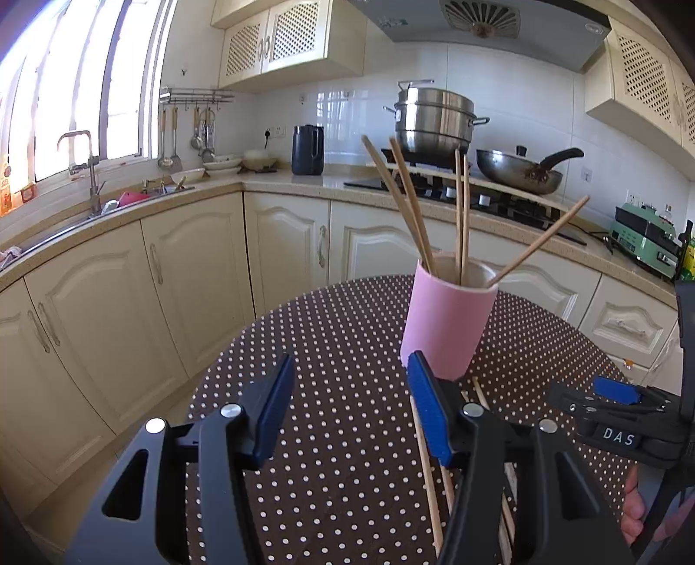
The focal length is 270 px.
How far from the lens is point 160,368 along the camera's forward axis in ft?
2.577

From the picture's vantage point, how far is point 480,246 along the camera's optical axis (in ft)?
2.045

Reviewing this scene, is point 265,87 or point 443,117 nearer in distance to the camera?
point 443,117

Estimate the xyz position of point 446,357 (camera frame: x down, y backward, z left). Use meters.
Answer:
(0.063, -0.240, -0.092)

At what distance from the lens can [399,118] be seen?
77.1cm

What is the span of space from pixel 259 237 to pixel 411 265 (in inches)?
24.03

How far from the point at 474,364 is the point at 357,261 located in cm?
59.5

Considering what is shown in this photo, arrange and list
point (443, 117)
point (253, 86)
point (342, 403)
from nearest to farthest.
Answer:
point (342, 403) → point (443, 117) → point (253, 86)

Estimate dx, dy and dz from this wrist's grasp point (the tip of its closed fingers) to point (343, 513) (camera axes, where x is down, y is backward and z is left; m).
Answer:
(0.120, -0.009, 0.005)

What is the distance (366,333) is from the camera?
32.3 centimetres

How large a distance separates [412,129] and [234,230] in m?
0.750

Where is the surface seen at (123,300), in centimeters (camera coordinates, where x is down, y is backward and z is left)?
(3.0, -60.5, 70.1)

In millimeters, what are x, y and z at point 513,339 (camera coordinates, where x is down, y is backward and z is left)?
(68, -321, -229)

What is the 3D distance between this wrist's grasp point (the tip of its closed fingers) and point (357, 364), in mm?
152

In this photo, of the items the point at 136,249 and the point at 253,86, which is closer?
the point at 136,249

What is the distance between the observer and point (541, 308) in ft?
1.290

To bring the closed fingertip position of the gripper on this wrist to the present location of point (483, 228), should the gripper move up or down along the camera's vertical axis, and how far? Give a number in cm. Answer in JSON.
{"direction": "up", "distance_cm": 19.0}

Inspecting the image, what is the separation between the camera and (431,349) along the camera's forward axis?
0.242m

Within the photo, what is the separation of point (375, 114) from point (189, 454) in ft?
4.644

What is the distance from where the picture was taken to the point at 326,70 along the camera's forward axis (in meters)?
0.951

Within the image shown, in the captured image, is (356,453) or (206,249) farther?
(206,249)

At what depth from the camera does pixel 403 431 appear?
205 millimetres

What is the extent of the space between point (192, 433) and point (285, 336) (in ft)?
0.794

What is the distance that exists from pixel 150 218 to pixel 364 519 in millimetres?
876

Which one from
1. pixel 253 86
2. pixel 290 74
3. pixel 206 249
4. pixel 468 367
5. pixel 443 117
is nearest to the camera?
pixel 468 367

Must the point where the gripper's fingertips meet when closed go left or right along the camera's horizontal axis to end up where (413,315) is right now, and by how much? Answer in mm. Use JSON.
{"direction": "right", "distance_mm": 61}

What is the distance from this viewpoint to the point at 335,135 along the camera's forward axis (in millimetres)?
1272
